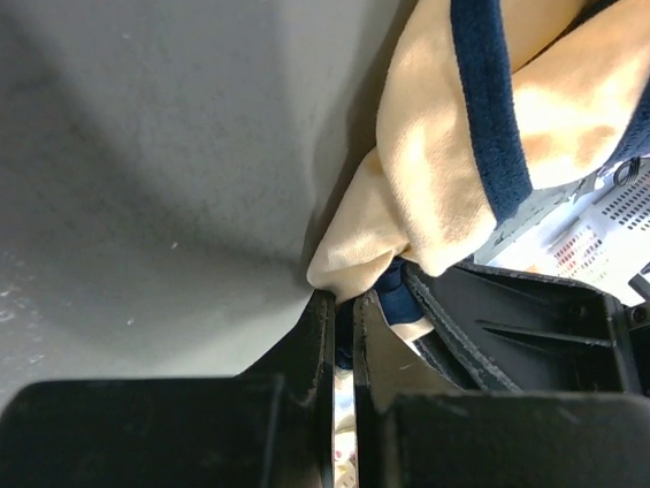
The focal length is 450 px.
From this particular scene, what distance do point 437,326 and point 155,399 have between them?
5.18 inches

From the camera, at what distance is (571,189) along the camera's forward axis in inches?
13.57

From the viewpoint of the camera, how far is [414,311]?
156 millimetres

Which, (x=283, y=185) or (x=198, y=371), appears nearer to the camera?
(x=283, y=185)

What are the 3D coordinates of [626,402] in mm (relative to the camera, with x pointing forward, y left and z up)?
(32, -22, -12)

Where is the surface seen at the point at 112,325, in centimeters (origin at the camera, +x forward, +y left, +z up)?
(9.0, 4.2, -1.6)

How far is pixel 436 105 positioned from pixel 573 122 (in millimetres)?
28

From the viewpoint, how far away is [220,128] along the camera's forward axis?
67mm

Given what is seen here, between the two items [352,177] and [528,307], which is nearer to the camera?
[352,177]

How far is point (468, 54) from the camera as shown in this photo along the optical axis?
72 millimetres

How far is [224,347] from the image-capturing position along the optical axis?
5.59 inches

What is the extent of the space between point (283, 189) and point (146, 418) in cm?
6.3

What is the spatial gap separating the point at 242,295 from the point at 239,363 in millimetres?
57

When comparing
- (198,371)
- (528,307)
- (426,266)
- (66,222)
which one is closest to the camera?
(66,222)

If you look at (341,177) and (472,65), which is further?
(341,177)

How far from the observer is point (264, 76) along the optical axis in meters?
0.064

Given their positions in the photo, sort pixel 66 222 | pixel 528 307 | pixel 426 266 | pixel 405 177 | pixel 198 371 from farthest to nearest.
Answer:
pixel 528 307 > pixel 198 371 > pixel 426 266 > pixel 405 177 > pixel 66 222

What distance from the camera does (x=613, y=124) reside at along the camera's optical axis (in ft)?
0.267

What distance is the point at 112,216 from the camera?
0.067 metres

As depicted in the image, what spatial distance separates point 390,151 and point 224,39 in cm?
4.1

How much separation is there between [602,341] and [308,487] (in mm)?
140

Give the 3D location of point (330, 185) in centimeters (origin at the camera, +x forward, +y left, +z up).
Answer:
(10.4, -0.1, 1.3)

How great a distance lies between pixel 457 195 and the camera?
91mm
